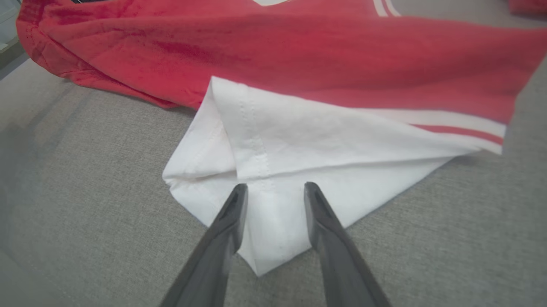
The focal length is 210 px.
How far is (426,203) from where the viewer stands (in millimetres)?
101

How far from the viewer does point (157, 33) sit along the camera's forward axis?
0.490 ft

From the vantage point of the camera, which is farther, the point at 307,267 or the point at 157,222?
the point at 157,222

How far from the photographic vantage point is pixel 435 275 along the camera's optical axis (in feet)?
0.288

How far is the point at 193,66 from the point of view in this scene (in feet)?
0.499

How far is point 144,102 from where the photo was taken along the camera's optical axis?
0.195 metres

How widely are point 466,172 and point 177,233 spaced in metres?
0.162

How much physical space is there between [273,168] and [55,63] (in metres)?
0.259

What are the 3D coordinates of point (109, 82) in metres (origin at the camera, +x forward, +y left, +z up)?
(0.201, 0.159, 0.086)

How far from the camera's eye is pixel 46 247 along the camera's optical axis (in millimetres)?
146

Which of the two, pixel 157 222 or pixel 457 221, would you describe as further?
pixel 157 222

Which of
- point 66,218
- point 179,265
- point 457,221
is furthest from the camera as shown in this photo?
point 66,218

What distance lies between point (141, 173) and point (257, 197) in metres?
0.101

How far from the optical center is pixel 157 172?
0.153 metres

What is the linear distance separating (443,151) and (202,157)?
12.7 centimetres

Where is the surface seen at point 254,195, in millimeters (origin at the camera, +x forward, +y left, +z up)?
(113, 10, -13)

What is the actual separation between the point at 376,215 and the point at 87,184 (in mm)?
210

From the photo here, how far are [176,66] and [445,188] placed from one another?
0.619 feet

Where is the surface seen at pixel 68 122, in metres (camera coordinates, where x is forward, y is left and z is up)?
(0.215, 0.215, 0.051)

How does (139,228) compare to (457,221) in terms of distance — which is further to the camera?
(139,228)

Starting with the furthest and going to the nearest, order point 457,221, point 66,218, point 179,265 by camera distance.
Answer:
point 66,218, point 179,265, point 457,221

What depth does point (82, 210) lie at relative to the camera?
0.510 ft

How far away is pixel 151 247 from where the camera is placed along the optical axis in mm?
128
